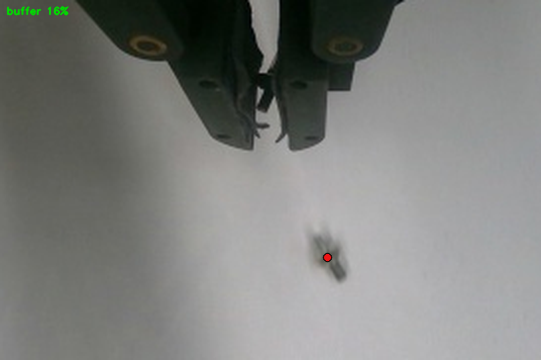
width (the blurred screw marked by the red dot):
1 cm.
